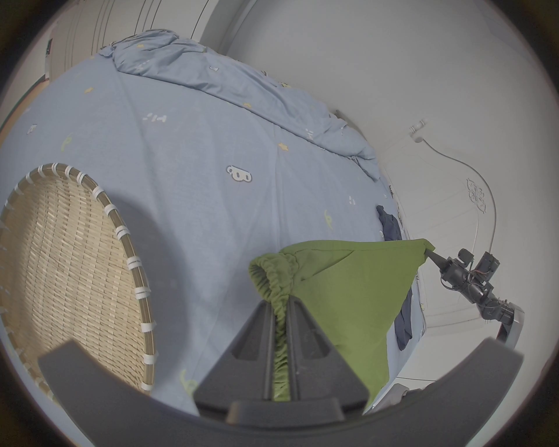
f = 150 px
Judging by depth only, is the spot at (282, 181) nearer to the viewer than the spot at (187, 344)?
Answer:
no
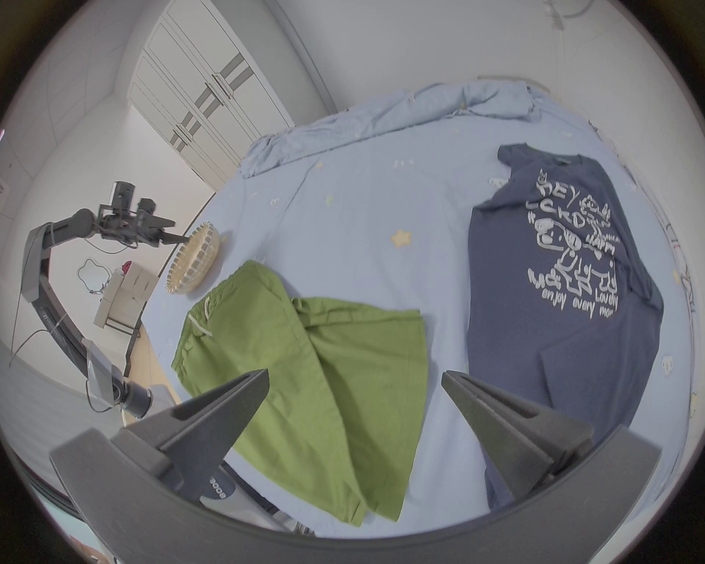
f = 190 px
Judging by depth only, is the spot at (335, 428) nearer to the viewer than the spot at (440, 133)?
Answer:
yes
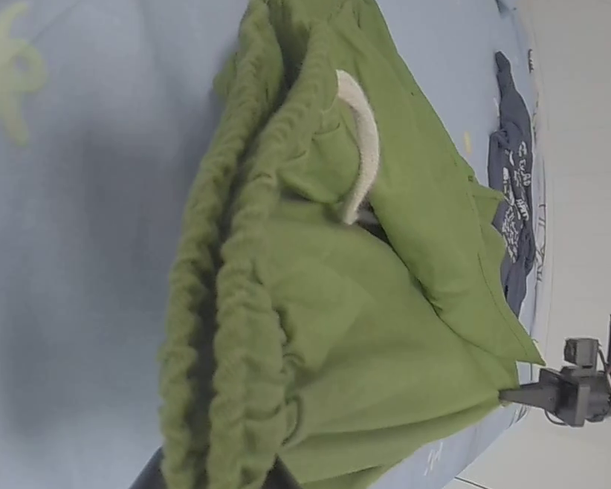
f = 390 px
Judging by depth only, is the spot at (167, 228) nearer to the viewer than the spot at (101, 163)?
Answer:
no
